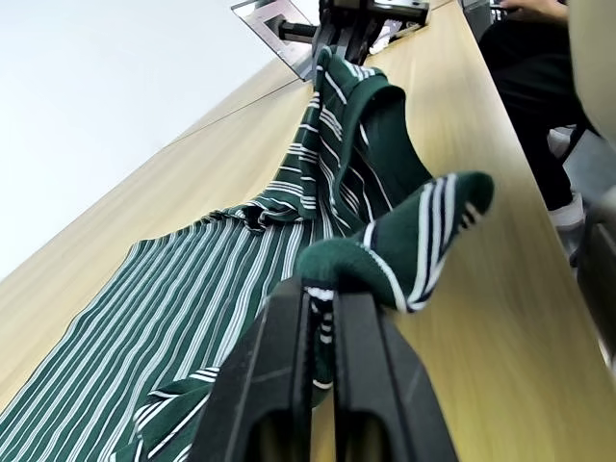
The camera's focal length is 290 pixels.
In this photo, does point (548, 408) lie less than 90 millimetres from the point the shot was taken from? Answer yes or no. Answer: no
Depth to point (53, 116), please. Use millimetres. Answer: ~660 millimetres
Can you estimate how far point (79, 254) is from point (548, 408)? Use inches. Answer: ~25.3 inches
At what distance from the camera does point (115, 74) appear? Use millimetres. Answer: ~760 millimetres
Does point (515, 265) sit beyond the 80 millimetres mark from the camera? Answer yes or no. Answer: yes
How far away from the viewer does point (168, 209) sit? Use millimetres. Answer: ~502 millimetres
